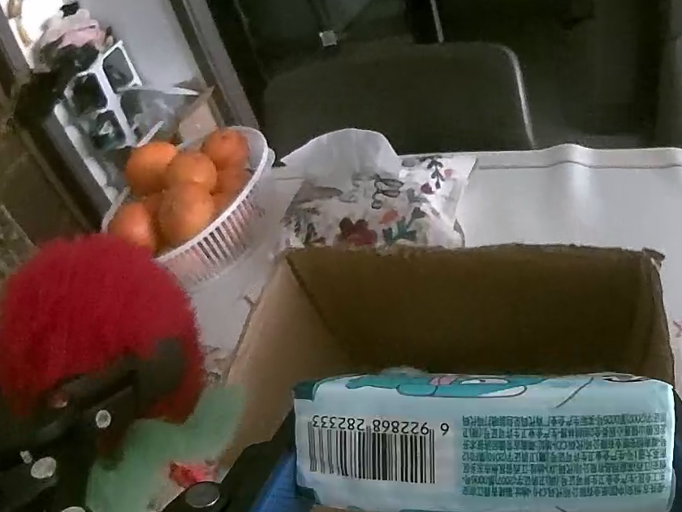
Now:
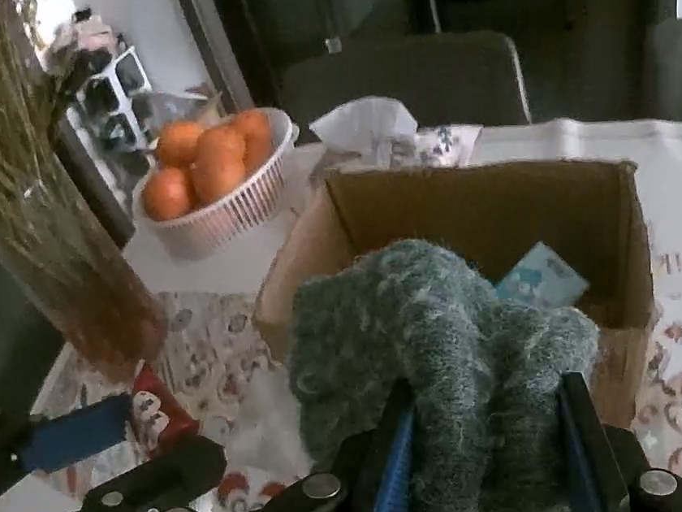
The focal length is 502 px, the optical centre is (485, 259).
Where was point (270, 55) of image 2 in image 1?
[261, 51]
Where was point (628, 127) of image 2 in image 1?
[642, 154]
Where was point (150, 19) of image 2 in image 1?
[139, 13]
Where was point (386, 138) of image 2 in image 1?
[369, 173]
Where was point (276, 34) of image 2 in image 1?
[268, 27]
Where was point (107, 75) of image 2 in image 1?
[94, 71]
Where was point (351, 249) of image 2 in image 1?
[323, 323]
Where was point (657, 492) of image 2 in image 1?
on the gripper
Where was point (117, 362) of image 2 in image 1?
hidden
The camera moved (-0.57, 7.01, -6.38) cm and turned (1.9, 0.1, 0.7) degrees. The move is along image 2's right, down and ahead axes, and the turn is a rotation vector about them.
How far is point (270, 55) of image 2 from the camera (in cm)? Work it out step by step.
In image 1: (261, 51)
Lens distortion: too large to triangulate
Estimated depth ≈ 160.7 cm
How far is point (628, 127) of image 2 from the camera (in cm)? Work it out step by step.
In image 1: (642, 154)
Lens distortion: too large to triangulate
Estimated depth ≈ 63.0 cm
